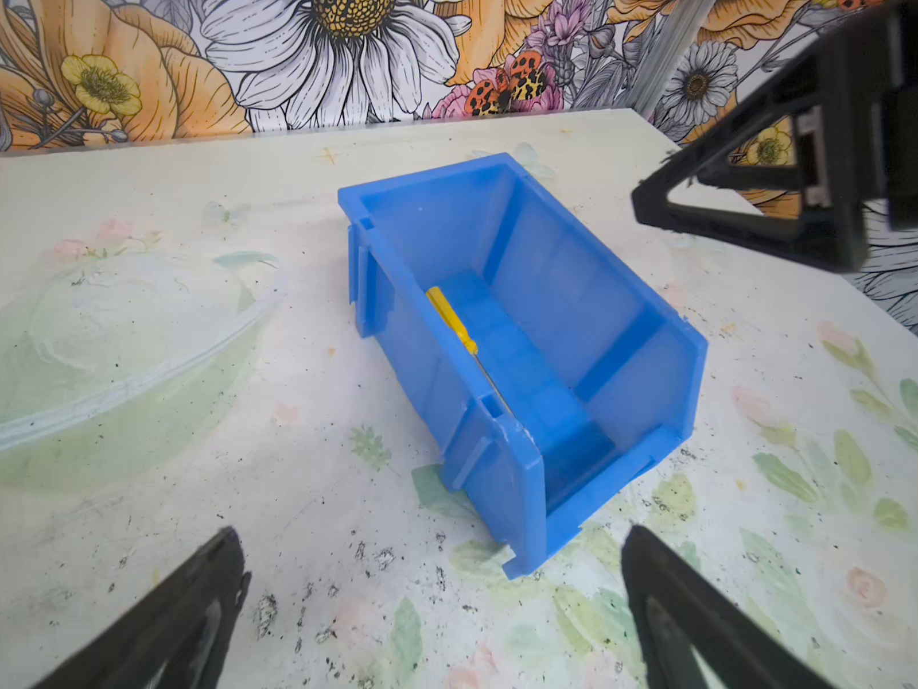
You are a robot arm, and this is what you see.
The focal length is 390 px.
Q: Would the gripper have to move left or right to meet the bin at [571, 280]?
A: Easy: right.
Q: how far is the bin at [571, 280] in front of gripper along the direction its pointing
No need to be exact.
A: Still 23 centimeters.
